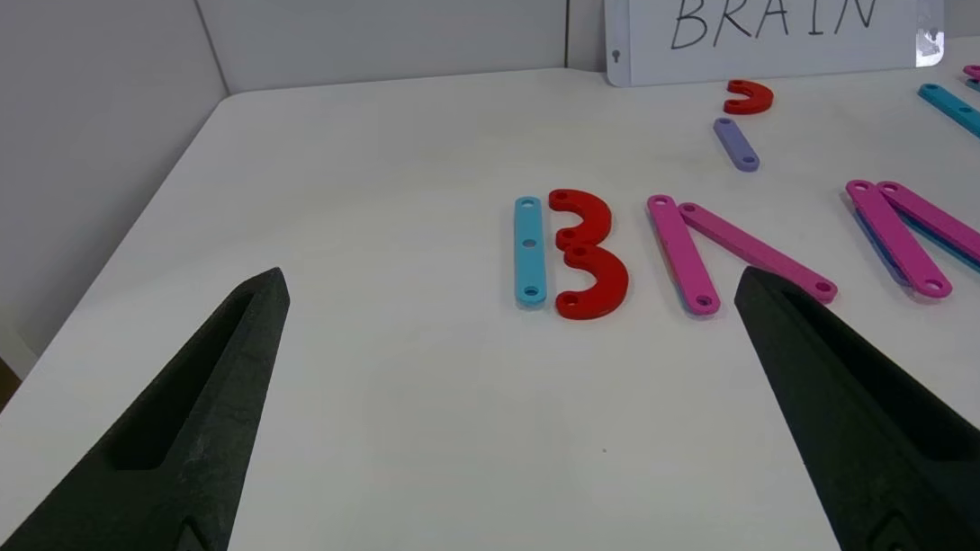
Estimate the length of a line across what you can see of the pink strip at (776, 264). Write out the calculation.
Real size ≈ 11.8 cm
Opposite edges: (679, 208), (834, 297)
Apparent size = √((834 - 679)² + (297 - 208)²) = 179 px
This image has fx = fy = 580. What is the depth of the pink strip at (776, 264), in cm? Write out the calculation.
Distance = focal length · real size / apparent size = 580 · 11.8 / 179 = 38.2 cm
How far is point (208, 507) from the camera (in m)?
0.08
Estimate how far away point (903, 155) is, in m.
0.46
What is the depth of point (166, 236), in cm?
46.9
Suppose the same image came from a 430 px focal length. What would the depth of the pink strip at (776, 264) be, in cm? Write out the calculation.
Distance = focal length · real size / apparent size = 430 · 11.8 / 179 = 28.3 cm
